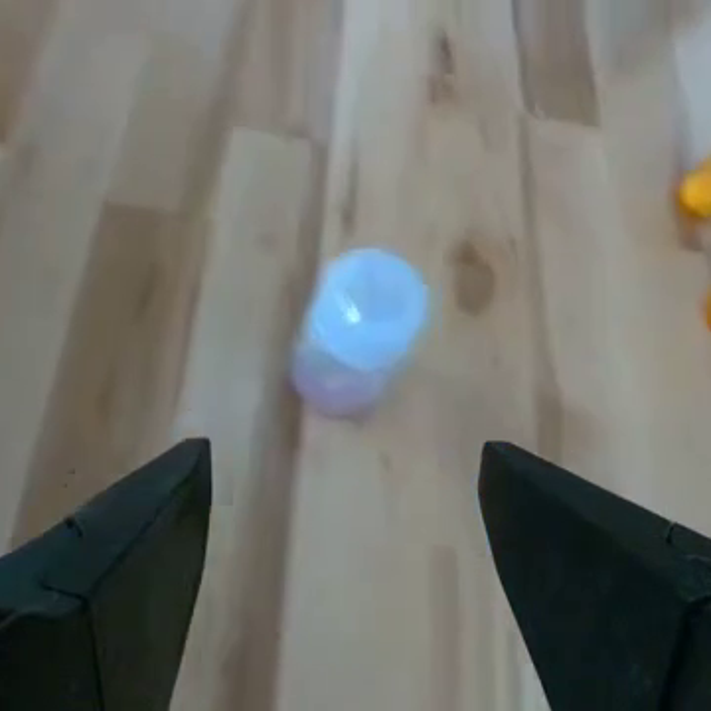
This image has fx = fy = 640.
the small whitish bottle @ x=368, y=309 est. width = 3.2 cm
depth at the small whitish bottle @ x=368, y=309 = 18.5 cm
